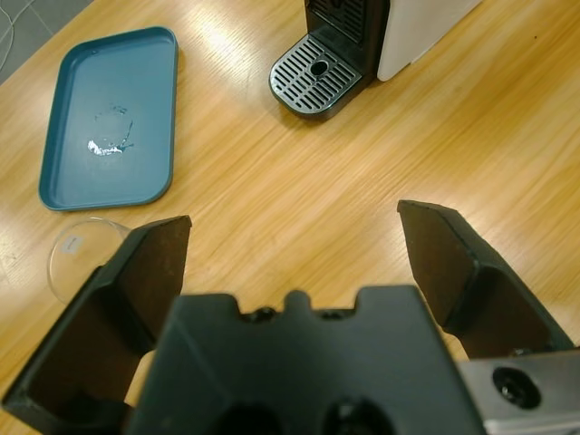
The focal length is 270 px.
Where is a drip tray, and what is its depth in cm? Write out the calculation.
Location: (311, 79)
Opposite edges: (290, 109), (334, 54)
Apparent span = sqrt((334 - 290)^2 + (109 - 54)^2) = 70 px
Actual span ≈ 7.6 cm
Distance = focal length * actual span / apparent span = 270 * 7.6 / 70 = 29.3 cm
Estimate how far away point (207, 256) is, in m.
0.288
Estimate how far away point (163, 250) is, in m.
0.097
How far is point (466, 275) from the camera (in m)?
0.076
